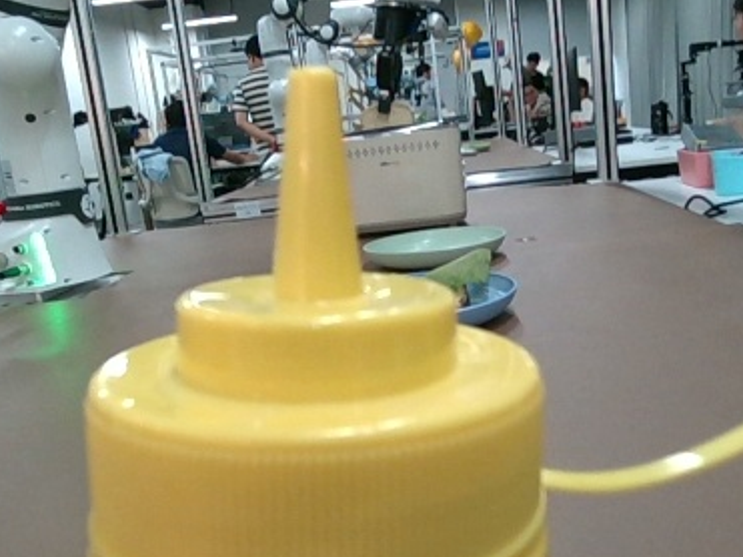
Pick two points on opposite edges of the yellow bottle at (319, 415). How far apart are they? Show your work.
Real size ≈ 5.5 cm
Endpoints: (87, 415), (543, 415)
Size in pixels = 543 − 87 = 456 px
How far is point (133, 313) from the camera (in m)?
0.942
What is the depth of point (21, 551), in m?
0.391
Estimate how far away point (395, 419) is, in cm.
8.5
